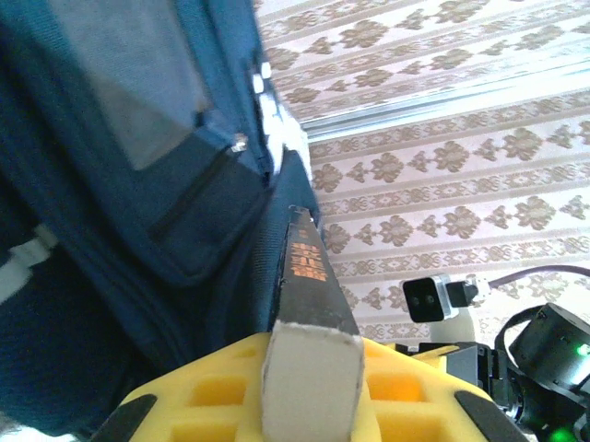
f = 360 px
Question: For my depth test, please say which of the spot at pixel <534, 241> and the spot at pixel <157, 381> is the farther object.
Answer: The spot at pixel <534, 241>.

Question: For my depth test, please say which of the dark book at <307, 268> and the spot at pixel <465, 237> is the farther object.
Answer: The spot at pixel <465, 237>.

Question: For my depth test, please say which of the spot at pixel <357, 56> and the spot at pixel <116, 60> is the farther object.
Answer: The spot at pixel <357, 56>.

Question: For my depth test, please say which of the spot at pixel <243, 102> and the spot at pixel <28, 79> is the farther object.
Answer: The spot at pixel <243, 102>.

